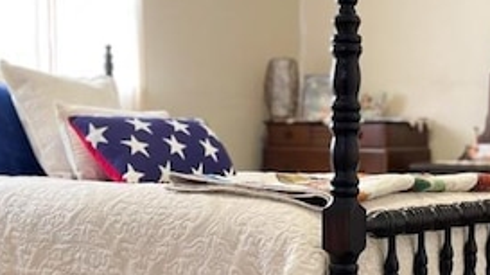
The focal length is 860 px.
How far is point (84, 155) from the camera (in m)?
2.40
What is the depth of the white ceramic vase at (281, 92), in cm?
429.3
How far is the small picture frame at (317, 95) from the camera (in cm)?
437.9
